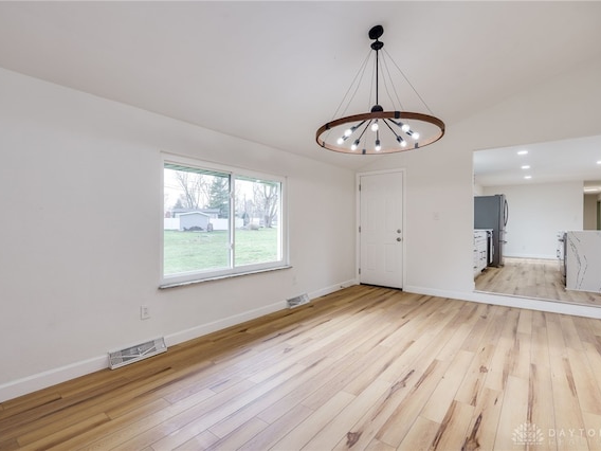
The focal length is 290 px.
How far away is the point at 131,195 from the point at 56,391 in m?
1.61

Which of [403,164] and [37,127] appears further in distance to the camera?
[403,164]

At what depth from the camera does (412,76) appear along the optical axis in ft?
10.8

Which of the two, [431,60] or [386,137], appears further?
[386,137]

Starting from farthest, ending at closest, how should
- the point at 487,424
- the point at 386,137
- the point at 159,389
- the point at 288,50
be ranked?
the point at 386,137 → the point at 288,50 → the point at 159,389 → the point at 487,424

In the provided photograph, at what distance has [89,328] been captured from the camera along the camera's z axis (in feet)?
7.71

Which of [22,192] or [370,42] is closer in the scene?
[22,192]

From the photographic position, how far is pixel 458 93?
12.6ft

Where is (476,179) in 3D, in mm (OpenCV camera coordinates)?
(4861, -1276, 8255)

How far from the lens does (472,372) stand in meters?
2.44

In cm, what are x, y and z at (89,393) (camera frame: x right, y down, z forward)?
(-154, 122, 207)

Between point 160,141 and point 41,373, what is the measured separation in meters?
2.13

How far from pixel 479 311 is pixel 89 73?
16.6ft

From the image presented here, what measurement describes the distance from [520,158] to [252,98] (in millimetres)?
5465

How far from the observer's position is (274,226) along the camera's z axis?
4.20m

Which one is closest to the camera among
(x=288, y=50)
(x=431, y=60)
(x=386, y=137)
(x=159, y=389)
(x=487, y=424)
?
(x=487, y=424)

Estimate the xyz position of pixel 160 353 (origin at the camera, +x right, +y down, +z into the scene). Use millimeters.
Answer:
(-1316, 1194, 2696)

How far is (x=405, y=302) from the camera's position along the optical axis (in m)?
4.54

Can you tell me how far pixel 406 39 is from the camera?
2716mm

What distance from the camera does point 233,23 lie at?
2128mm

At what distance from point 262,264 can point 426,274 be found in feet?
9.36

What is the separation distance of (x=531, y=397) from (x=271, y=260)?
297 centimetres

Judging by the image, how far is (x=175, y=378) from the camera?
7.48ft
